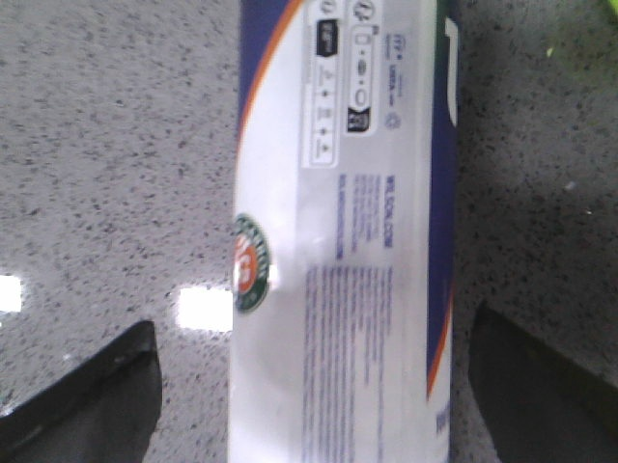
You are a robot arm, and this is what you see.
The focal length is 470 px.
[INFO] pixel (369, 293) depth: 0.111 m.
[INFO] the tennis can near (343, 231) distance to camera: 0.109 m.
[INFO] depth gap pixel (456, 305) vs pixel (388, 363): 0.080 m.
